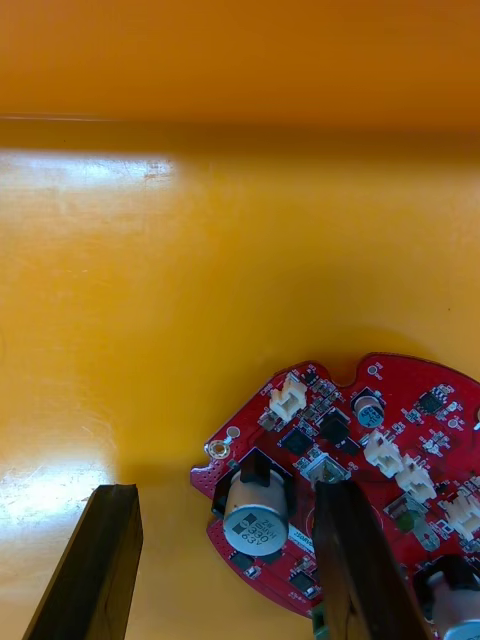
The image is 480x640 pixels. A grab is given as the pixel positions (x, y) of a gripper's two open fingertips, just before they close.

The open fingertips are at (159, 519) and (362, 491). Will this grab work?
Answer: Yes

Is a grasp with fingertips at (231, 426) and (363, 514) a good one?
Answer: No

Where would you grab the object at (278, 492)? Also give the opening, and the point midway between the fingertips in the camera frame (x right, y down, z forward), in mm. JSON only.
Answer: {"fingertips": [[178, 496], [340, 506]], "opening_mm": 44, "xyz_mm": [7, 51, 105]}

